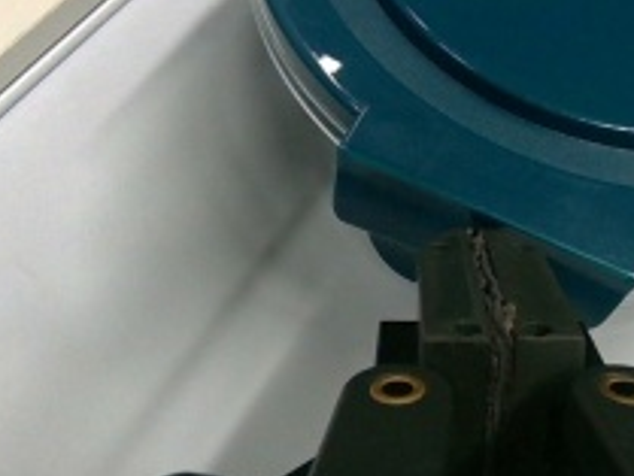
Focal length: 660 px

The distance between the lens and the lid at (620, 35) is 10 centimeters.
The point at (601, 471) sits 6 centimeters from the camera.
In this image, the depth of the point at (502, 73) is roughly 10 centimeters.
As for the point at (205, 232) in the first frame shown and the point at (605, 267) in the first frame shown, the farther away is the point at (205, 232) in the first frame shown.
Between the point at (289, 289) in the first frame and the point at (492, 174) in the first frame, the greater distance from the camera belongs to the point at (289, 289) in the first frame.
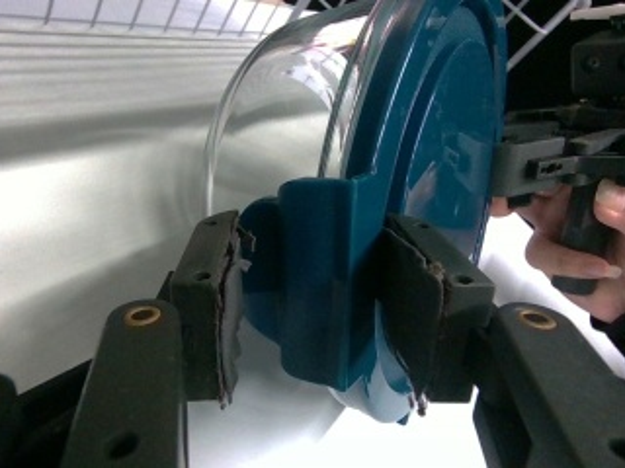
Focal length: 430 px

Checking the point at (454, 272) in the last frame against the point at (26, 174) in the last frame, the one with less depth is the point at (454, 272) in the last frame.
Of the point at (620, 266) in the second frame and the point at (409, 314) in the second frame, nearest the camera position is the point at (409, 314) in the second frame.
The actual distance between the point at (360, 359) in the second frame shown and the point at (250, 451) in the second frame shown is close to 7 centimeters.
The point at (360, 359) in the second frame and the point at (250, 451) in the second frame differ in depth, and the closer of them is the point at (360, 359) in the second frame.
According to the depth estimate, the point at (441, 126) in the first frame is 10 centimeters from the camera.
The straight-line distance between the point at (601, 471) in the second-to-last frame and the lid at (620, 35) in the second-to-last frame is 7 centimeters.
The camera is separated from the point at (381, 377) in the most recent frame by 13 centimeters.
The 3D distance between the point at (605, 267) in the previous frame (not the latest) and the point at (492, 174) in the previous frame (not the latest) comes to 2 centimeters.
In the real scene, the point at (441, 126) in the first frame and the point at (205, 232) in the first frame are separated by 9 centimeters, point to point.
